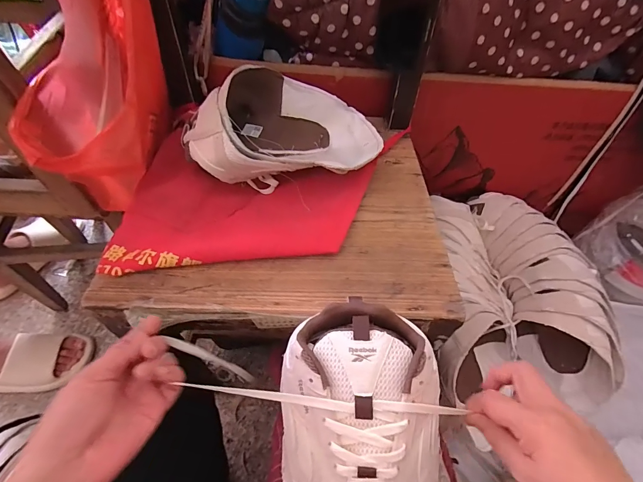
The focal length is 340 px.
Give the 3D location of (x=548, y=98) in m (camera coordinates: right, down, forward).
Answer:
(0.393, -0.246, 0.590)

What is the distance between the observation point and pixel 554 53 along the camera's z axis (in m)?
0.539

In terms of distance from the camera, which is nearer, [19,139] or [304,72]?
[19,139]

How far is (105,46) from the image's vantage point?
45.5 cm

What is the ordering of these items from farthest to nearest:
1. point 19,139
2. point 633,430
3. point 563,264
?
point 633,430, point 563,264, point 19,139

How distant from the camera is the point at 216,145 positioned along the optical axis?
407 mm

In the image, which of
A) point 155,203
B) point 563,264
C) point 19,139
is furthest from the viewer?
point 563,264

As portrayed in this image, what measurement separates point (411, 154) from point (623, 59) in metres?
0.423

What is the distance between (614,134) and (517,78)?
0.823 ft

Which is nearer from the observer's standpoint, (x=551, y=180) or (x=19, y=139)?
(x=19, y=139)

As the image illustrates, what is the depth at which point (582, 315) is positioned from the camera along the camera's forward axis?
559 millimetres

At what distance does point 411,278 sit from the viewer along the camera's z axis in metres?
0.405

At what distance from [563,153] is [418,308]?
0.539m

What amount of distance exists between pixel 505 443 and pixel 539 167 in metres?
0.610

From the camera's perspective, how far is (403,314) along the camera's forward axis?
377 mm

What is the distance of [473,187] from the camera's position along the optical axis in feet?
2.410

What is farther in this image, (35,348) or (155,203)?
(35,348)

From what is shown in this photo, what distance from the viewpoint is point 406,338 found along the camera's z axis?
1.110ft

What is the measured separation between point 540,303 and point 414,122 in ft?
1.283

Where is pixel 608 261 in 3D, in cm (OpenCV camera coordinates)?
(63.9, 4.6, 75.8)

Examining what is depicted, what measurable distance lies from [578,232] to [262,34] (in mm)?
843

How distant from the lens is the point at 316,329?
34.1 cm

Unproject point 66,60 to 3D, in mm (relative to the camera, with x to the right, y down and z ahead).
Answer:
(-298, -211, 398)
